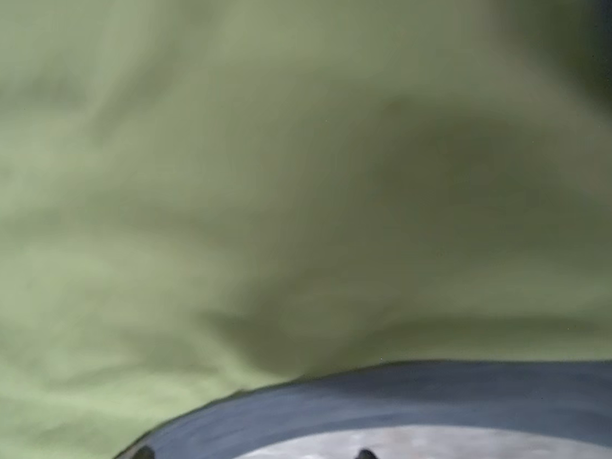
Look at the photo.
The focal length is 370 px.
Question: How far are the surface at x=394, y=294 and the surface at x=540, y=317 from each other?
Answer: about 47 millimetres

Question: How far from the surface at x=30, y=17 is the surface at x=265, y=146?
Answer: about 76 millimetres

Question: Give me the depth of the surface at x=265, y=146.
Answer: about 113 millimetres

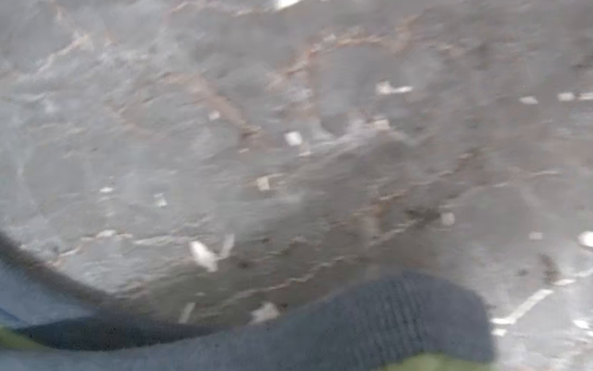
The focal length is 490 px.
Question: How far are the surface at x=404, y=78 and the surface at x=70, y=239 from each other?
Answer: about 104 millimetres

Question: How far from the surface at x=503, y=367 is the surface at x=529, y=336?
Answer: about 13 millimetres

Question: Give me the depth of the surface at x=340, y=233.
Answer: about 150 millimetres

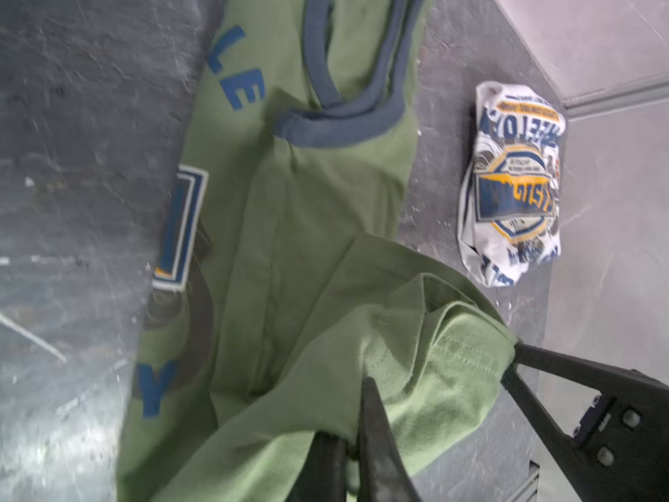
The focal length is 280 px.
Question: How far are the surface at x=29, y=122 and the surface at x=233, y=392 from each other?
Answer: about 164 millimetres

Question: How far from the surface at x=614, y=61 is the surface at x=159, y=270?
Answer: about 705 millimetres

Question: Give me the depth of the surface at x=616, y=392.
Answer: about 130 millimetres

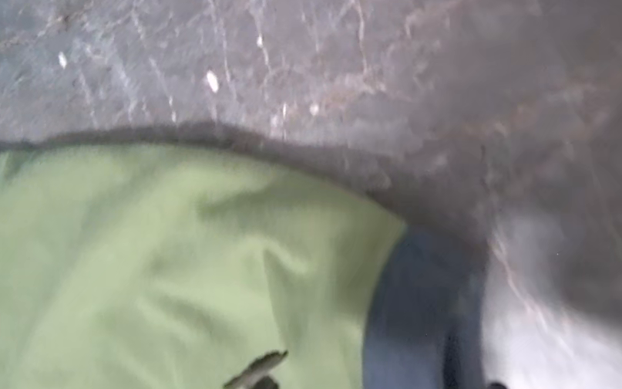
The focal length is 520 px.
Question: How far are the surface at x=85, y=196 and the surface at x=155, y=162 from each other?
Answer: about 38 millimetres

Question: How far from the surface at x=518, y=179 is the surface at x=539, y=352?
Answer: about 35 millimetres

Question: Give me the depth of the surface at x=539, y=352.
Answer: about 110 millimetres

